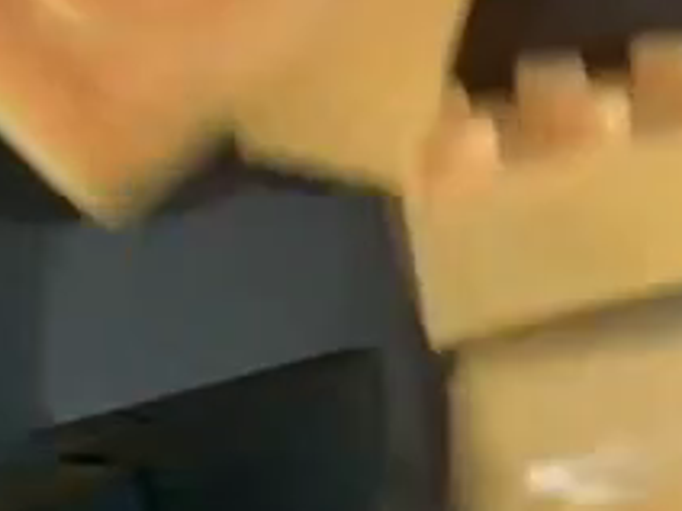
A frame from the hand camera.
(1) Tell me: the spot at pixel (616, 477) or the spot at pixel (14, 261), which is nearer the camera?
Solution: spot at pixel (616, 477)
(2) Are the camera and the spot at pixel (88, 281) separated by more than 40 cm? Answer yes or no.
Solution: no
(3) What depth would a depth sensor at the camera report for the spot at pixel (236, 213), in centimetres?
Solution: 15.7
